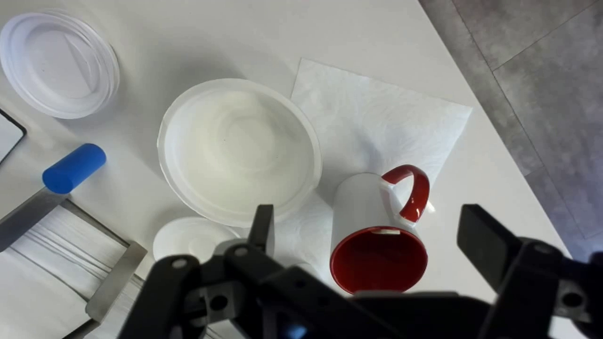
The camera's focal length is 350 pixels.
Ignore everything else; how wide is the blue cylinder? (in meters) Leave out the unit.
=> 0.029
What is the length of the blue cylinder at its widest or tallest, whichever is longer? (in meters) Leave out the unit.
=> 0.065
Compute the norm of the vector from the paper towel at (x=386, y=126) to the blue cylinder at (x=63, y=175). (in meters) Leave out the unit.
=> 0.321
